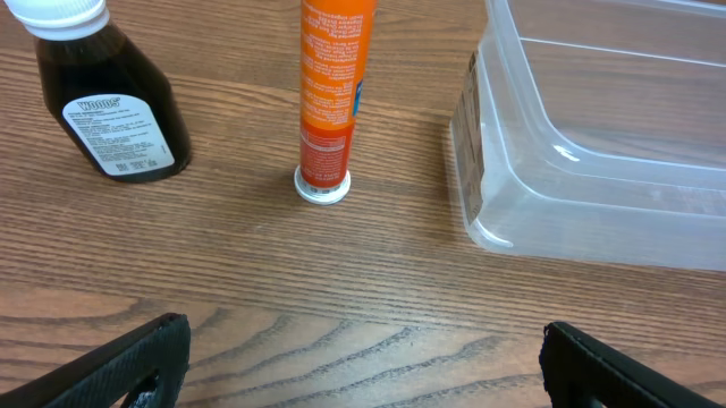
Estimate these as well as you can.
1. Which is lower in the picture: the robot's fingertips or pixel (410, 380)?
Pixel (410, 380) is lower in the picture.
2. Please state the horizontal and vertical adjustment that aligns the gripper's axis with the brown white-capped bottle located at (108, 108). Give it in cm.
It's 11.4 cm to the left and 4.0 cm up.
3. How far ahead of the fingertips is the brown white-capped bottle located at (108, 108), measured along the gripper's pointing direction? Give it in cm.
Approximately 9.4 cm.
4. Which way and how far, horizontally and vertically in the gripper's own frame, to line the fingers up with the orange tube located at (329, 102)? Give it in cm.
To center the orange tube located at (329, 102) on the tool axis, the gripper moves 1.4 cm to the left and 4.3 cm up.
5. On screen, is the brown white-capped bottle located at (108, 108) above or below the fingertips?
In the picture, the brown white-capped bottle located at (108, 108) is above the fingertips.
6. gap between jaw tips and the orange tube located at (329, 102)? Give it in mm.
It's 98 mm.
